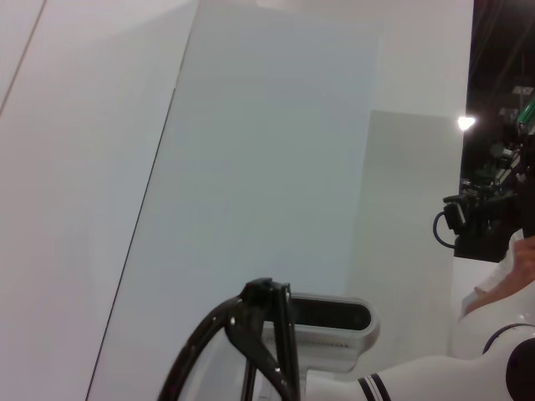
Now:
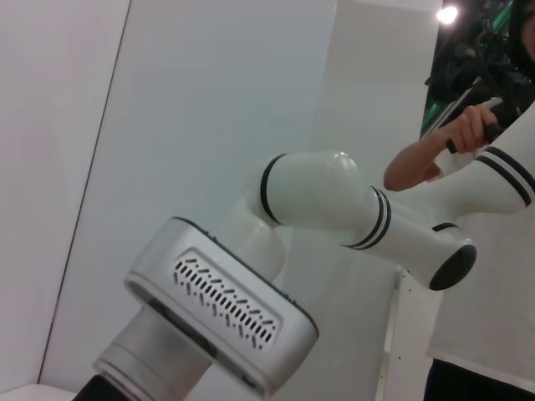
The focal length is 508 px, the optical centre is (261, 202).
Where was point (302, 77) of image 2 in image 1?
[340, 179]
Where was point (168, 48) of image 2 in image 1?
[204, 153]
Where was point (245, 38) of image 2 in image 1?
[281, 142]
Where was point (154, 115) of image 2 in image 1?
[189, 220]
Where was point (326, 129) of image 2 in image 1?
[357, 233]
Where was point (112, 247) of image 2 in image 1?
[140, 365]
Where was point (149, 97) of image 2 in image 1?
[184, 202]
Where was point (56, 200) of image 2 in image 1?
[84, 312]
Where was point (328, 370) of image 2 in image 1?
out of view
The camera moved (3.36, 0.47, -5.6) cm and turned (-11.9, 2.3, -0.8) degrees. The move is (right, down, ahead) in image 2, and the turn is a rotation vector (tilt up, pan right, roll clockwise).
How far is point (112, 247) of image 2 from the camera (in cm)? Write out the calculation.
In image 1: (140, 365)
Lens distortion: small
Corrected for the turn = (140, 365) rotated by (11.9, -2.3, 0.8) degrees = (122, 254)
Shift in x = 122 − 112 = 10 px
Pixels from centre = 122 − 261 = -139 px
Depth = (focal length × move right − pixels from centre × move ahead) ÷ shift = (508 × 3.36 − (-139) × (-5.6)) ÷ 10 = (1706.88 − 778.4) ÷ 10 = 928.48 ÷ 10 = 92.8 cm
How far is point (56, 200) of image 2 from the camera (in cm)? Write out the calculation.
In image 1: (84, 312)
Lens distortion: small
Corrected for the turn = (84, 312) rotated by (11.9, -2.3, 0.8) degrees = (64, 203)
Shift in x = 64 − 56 = 8 px, too small to triangulate
Estimated depth ≈ 85.0 cm
